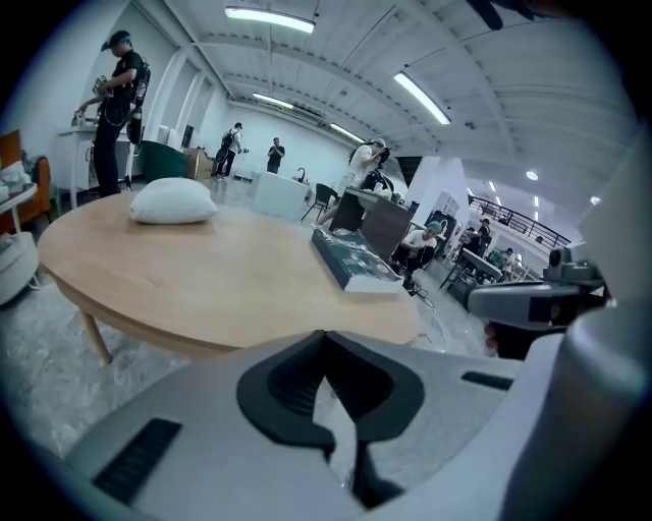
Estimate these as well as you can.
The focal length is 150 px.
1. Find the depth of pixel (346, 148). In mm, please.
4374 mm
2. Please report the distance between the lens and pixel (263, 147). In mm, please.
3982 mm
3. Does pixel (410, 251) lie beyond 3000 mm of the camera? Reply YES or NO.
NO
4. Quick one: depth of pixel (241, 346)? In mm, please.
139 mm
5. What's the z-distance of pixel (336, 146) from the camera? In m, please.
4.313 m
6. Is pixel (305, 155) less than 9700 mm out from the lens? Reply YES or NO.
YES
